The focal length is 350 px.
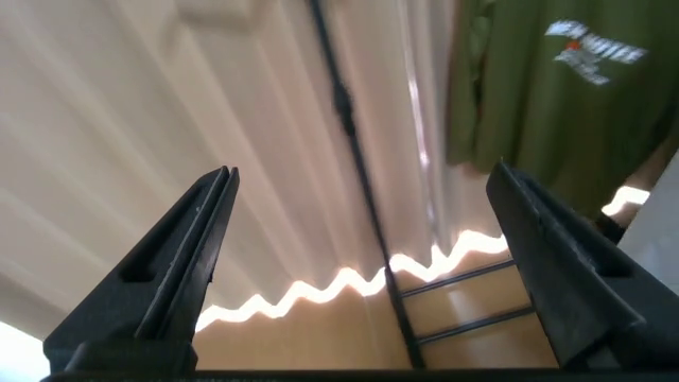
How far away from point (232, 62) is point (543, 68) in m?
0.657

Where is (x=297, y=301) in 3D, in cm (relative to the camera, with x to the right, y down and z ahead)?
(-14.2, 42.3, 133.5)

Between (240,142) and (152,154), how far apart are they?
0.683ft

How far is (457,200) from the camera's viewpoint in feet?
3.489

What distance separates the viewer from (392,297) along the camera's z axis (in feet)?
4.039

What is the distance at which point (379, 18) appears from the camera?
71.6 centimetres

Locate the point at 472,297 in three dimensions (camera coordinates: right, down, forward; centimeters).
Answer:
(47.0, 35.6, 116.0)

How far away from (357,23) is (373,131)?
269 mm

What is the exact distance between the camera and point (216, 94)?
779 millimetres

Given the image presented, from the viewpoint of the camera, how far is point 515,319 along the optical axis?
108.0 centimetres

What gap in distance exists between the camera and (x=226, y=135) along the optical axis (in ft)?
2.781

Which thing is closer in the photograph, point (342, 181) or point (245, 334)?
point (342, 181)

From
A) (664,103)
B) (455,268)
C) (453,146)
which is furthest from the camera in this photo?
(455,268)

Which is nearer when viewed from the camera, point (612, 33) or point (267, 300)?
point (612, 33)

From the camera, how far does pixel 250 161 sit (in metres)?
0.910

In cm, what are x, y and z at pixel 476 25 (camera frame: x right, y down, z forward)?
(30.1, -35.2, 71.5)

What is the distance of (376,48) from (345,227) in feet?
1.905

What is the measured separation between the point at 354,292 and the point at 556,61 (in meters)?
0.972

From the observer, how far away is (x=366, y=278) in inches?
52.26

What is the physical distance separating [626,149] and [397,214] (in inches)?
23.69

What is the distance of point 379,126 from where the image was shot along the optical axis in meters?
0.887

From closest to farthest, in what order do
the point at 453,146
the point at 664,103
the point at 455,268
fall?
the point at 664,103
the point at 453,146
the point at 455,268

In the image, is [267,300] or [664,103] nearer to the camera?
[664,103]
